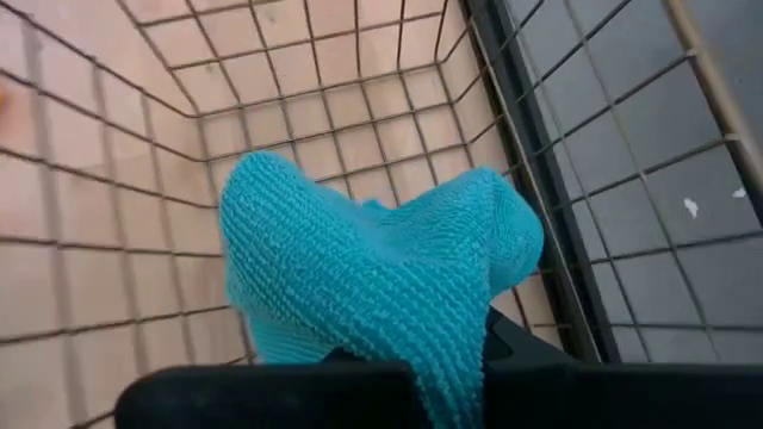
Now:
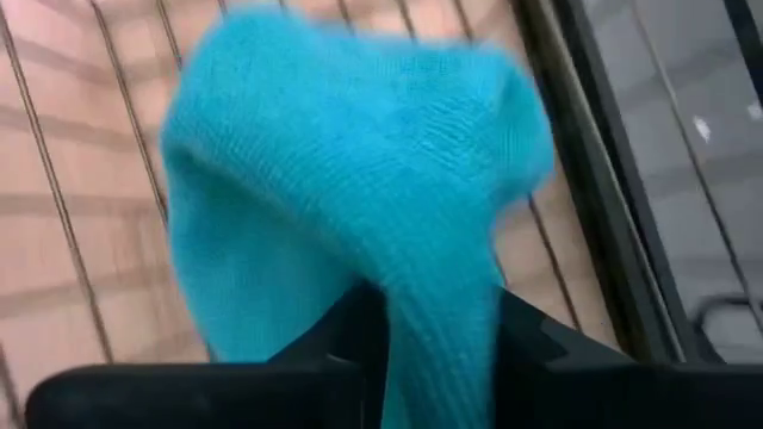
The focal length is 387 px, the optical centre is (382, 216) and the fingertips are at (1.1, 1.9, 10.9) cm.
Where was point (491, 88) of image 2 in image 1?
[480, 198]
